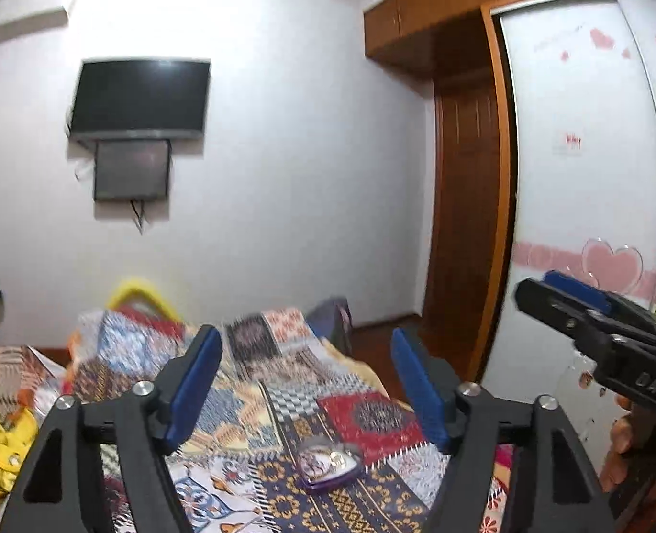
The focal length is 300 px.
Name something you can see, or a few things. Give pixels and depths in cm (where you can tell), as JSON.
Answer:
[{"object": "wooden door", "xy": [464, 213], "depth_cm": 195.9}, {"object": "patterned bedspread", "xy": [287, 509]}, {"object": "TV", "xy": [142, 98], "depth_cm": 105.3}, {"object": "white wardrobe", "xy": [583, 161]}]

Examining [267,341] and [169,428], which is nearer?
[169,428]

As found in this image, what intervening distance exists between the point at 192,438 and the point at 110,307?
1233 millimetres

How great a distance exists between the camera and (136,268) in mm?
1288

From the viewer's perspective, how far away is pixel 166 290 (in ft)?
4.577

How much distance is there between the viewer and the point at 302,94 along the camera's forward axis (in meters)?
1.553

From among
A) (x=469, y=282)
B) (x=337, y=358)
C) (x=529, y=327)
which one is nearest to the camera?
(x=337, y=358)

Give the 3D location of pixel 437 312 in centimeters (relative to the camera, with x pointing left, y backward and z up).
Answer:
(-88.5, -225.1, -37.2)

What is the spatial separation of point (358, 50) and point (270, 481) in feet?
7.525

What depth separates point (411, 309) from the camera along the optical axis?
2468 mm

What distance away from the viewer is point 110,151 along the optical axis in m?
1.033

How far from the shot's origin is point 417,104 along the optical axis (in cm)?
204.9

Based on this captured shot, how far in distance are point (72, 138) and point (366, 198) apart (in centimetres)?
182.9

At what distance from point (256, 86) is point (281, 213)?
766mm

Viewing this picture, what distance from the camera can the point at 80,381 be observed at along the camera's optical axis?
0.471 metres

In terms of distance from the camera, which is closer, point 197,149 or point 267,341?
point 267,341

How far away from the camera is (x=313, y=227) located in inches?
70.16

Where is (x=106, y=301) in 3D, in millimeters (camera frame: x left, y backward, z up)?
(1160, -1222, -201)
